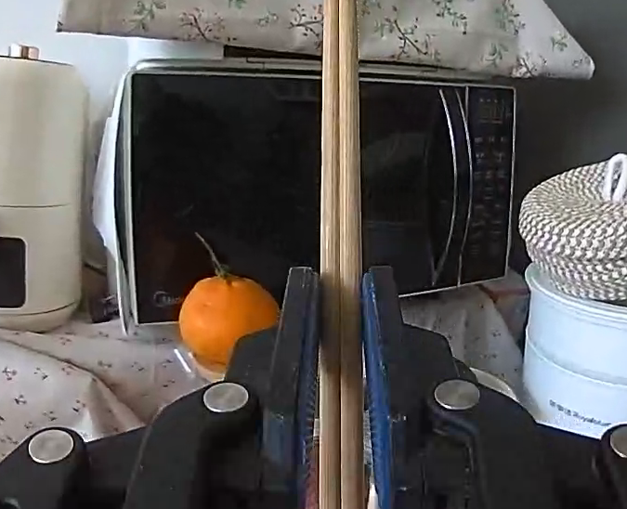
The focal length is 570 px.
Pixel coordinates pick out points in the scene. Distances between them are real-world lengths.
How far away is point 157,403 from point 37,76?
0.37 m

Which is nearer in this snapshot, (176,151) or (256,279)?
(176,151)

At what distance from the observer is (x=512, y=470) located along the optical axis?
0.07m

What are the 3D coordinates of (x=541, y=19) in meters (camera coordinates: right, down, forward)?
(0.270, -0.269, 0.592)

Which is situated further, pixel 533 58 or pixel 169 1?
pixel 533 58

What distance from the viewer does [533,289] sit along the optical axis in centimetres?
50.2

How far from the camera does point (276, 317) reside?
1.534ft

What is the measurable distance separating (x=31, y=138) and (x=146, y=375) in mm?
270

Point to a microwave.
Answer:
(314, 183)

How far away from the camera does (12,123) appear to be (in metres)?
0.50

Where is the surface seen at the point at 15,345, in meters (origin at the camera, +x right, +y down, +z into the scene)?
(-0.302, 0.106, 0.524)

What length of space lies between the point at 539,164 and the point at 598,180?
354 millimetres

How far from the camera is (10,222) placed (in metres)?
0.52

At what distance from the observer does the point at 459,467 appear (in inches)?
2.99

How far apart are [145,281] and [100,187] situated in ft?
0.43

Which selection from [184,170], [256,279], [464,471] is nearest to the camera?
[464,471]

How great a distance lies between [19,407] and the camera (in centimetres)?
50.2

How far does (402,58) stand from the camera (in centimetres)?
56.1
